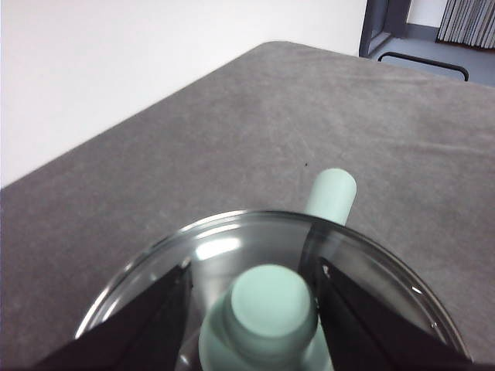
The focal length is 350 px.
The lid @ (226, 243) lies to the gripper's left.
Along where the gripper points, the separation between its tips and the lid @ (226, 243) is 3 in.
